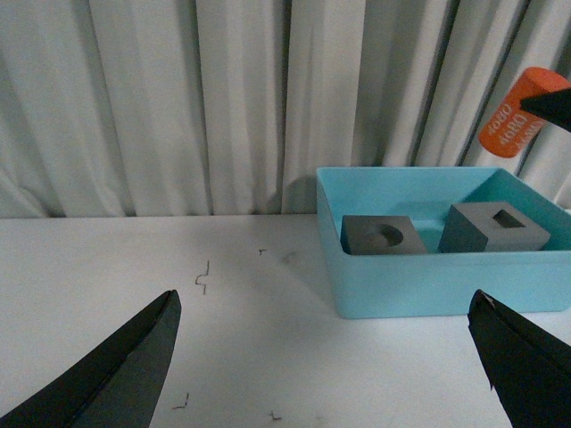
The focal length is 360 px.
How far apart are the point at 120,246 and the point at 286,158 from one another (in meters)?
0.30

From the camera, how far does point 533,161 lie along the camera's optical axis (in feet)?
2.01

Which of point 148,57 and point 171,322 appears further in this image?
point 148,57

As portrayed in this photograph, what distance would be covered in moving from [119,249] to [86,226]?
107mm

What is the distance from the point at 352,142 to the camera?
579mm

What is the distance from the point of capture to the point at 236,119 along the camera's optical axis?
1.726ft

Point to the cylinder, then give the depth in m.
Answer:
[516,112], 0.287 m

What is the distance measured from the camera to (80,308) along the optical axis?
1.467 ft

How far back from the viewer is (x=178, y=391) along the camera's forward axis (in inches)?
13.85

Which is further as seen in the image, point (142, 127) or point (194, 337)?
point (142, 127)

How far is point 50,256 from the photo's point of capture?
21.01 inches

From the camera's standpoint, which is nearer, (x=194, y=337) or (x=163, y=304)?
(x=163, y=304)

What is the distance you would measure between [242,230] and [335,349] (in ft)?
0.89

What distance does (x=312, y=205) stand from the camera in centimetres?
63.5

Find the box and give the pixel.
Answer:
(420, 284)

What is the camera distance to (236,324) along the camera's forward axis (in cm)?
42.6

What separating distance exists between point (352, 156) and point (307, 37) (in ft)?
0.68

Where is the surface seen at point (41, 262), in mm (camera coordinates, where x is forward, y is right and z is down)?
(522, -360, 64)

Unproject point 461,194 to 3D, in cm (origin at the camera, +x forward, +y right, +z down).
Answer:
(60.7, 30.2, -4.2)
